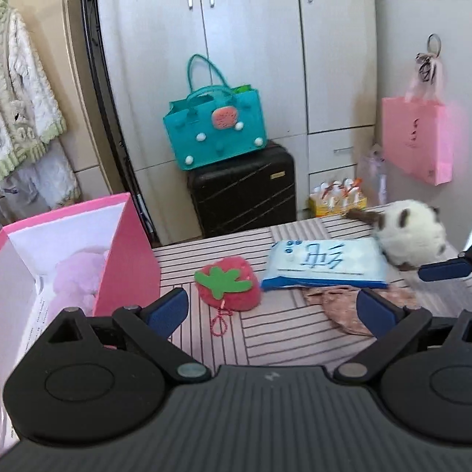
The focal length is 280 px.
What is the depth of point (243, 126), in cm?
77.2
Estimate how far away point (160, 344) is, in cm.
7.0
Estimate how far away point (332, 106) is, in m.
0.991
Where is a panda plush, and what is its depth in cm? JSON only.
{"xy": [411, 234], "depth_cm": 24.6}
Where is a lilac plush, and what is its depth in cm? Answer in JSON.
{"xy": [80, 271], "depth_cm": 22.7}
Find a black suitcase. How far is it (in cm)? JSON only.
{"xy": [247, 191], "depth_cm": 84.2}
